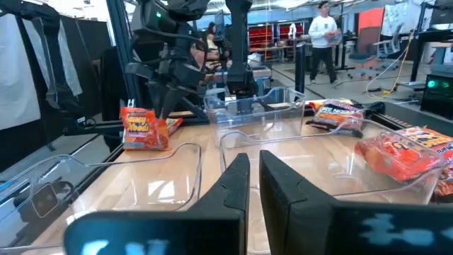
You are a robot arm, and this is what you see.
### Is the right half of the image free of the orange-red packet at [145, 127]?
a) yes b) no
a

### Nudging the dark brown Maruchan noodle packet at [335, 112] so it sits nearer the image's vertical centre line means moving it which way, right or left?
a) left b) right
a

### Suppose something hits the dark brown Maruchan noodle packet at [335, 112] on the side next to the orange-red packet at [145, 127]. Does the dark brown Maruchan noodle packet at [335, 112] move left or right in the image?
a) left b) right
b

